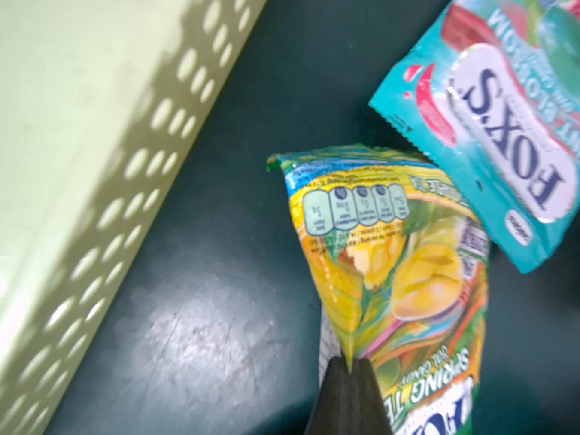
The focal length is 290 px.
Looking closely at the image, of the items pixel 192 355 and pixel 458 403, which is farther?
pixel 192 355

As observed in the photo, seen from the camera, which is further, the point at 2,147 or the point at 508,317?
the point at 508,317

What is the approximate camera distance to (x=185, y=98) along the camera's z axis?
99mm

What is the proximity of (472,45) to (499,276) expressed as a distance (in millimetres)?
129

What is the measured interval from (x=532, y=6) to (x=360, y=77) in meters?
0.094

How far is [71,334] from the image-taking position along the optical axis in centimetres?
11.6

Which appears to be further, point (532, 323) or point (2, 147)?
point (532, 323)

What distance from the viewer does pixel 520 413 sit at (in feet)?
0.583

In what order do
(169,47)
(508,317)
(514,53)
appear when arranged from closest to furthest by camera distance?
(169,47) → (514,53) → (508,317)

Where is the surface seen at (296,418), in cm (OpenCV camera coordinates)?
(0.5, 10.4, 16.5)

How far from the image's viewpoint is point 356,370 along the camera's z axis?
83 mm

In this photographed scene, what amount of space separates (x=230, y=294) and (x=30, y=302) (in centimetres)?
8.8

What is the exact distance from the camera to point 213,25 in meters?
0.088

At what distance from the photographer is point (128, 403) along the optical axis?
15.8 cm

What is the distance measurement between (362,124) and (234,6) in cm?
7.8

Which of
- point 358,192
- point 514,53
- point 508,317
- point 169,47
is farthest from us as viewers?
point 508,317

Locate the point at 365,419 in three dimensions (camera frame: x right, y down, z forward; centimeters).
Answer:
(1.8, 4.4, 6.6)

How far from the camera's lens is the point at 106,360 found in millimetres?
155

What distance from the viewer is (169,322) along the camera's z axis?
0.154 metres

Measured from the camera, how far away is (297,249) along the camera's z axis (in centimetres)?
15.4

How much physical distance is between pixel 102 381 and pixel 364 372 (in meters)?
0.133

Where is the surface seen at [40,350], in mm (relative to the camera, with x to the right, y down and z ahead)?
(-66, 34, 95)

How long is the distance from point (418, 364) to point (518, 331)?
0.391ft
